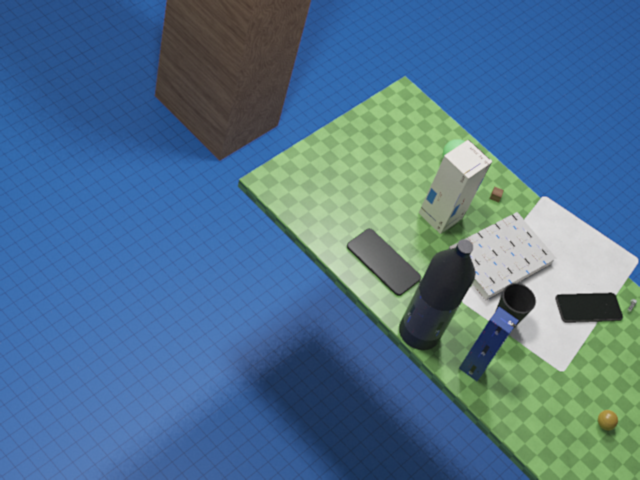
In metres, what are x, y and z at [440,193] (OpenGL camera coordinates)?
(0.251, 0.097, -2.414)

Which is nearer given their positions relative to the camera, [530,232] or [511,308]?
[511,308]

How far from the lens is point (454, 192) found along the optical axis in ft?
7.800

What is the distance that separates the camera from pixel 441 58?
4034 millimetres

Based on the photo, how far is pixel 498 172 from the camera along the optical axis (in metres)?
2.617

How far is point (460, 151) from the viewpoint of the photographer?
235.6cm

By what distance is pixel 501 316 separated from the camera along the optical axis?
215.4 centimetres

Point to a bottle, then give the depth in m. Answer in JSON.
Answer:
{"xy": [438, 296], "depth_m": 2.152}

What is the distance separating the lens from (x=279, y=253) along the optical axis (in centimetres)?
343.9

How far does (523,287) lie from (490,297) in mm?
101

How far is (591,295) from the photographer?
246.2 centimetres

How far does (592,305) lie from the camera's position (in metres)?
2.448

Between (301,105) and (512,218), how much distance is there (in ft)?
4.623

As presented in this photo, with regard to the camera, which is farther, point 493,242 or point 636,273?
point 636,273

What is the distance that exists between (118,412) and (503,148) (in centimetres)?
158.8

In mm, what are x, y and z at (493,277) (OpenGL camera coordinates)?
(362, -78, -2418)

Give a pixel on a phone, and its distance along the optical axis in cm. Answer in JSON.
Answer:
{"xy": [588, 307], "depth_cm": 244.3}

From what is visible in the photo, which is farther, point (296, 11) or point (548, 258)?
point (296, 11)

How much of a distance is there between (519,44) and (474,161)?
1926mm
